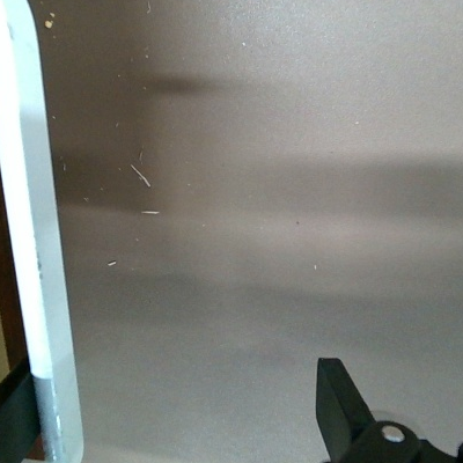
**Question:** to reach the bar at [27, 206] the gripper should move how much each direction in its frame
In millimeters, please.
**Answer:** Left: 39 mm, up: 64 mm, back: 40 mm

